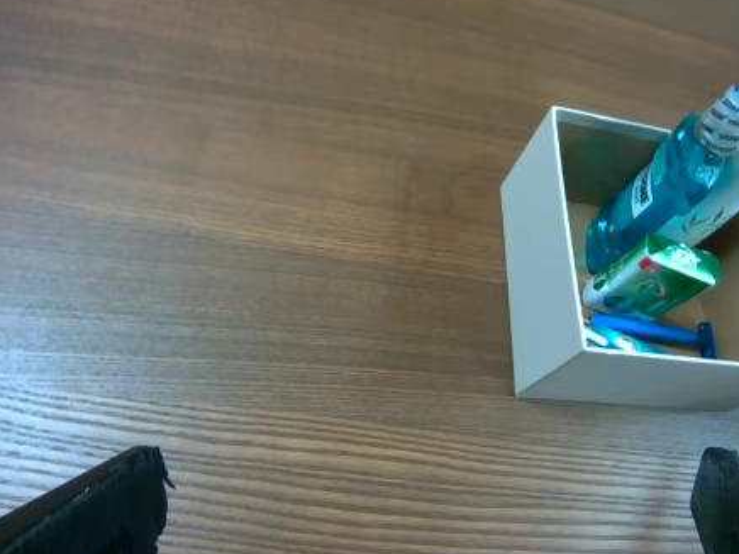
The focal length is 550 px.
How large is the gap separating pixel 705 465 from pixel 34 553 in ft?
0.322

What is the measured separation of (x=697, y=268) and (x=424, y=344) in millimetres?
194

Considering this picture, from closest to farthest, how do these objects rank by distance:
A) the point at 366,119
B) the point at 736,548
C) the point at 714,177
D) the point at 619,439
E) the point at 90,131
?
the point at 736,548 → the point at 714,177 → the point at 619,439 → the point at 90,131 → the point at 366,119

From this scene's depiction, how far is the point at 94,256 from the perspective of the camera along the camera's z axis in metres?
0.385

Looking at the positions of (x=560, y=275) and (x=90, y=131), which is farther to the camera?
(x=90, y=131)

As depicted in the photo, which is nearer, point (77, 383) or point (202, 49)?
point (77, 383)

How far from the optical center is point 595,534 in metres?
0.348

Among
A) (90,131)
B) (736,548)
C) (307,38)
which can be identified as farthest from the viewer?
(307,38)

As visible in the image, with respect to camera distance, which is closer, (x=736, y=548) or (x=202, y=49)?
(x=736, y=548)

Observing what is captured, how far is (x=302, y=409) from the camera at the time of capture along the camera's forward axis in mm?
359

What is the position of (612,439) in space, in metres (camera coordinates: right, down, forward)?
(0.176, 0.118, 0.380)

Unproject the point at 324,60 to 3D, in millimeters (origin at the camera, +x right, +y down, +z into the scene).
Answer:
(-39, -195, 503)

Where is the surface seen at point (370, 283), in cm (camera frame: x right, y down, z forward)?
(0.2, 0.5, 40.7)

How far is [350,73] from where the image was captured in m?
0.500

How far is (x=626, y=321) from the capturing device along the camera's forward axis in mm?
412

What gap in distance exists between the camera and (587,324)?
409 millimetres

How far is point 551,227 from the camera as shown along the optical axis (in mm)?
354

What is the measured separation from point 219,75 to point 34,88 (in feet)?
0.435

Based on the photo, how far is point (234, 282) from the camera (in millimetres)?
392

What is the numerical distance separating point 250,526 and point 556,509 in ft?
0.639

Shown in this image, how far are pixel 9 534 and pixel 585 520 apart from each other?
0.363m

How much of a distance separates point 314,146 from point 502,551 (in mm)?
329

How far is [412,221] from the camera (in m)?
0.438
